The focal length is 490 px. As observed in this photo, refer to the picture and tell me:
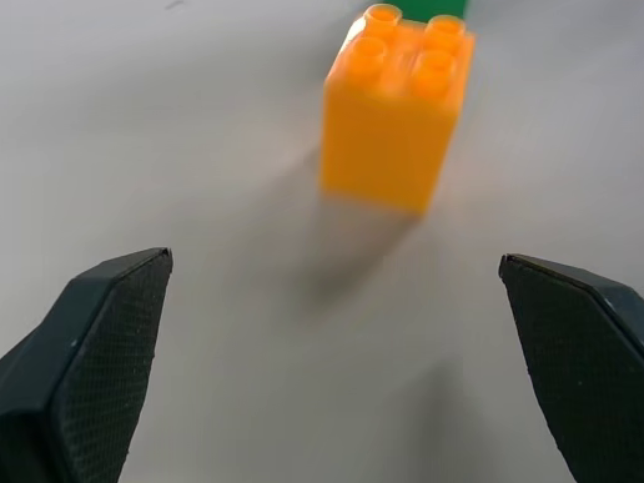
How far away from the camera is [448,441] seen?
0.098 meters

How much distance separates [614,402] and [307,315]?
0.068m

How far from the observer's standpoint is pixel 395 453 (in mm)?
98

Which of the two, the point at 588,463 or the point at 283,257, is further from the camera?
the point at 283,257

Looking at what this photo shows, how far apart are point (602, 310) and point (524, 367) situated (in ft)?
0.132

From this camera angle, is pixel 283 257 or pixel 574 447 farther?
pixel 283 257

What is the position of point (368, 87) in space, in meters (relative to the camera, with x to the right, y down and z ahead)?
(0.011, -0.037, 0.117)

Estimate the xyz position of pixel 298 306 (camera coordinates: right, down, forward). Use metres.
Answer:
(-0.006, 0.016, 0.122)

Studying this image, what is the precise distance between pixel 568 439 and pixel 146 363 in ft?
0.232

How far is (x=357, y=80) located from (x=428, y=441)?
8.1 cm

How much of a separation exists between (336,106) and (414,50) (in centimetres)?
2.7

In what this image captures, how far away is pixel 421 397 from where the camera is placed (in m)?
0.105

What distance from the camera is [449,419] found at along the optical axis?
3.97 inches

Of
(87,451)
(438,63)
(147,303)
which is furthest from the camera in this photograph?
(438,63)

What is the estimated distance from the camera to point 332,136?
12.7cm

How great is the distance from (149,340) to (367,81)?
0.249 ft

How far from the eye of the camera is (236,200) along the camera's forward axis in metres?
0.143

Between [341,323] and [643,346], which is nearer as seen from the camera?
[643,346]

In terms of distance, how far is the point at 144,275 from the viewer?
84 millimetres

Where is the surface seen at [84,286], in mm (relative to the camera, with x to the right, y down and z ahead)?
(-35, 7, 71)

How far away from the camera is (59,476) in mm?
60

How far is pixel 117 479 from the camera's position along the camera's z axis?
2.83 inches

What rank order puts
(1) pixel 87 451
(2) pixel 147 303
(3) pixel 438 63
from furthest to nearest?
1. (3) pixel 438 63
2. (2) pixel 147 303
3. (1) pixel 87 451
